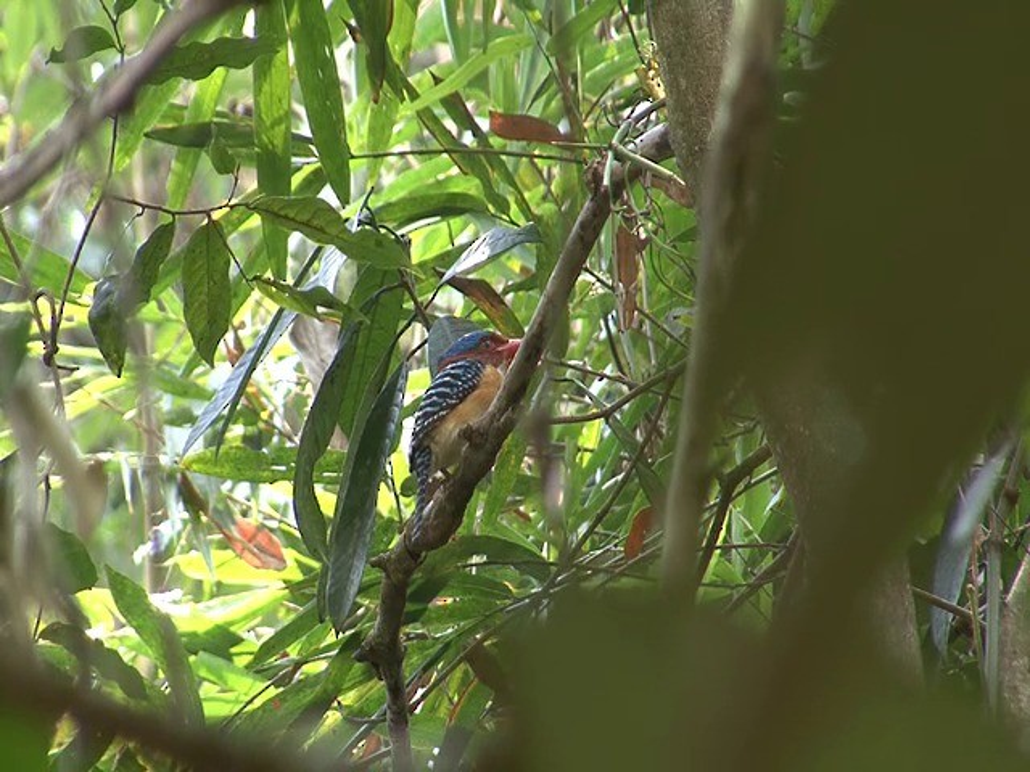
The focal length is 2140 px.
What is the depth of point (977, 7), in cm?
82.3
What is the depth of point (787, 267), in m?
0.827
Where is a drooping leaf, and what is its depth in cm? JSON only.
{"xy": [361, 499], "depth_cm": 160.0}
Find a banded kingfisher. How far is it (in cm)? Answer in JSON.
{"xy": [456, 402], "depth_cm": 208.1}
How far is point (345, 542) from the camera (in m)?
1.580
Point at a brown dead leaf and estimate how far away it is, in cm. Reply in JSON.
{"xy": [523, 127], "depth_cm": 170.0}
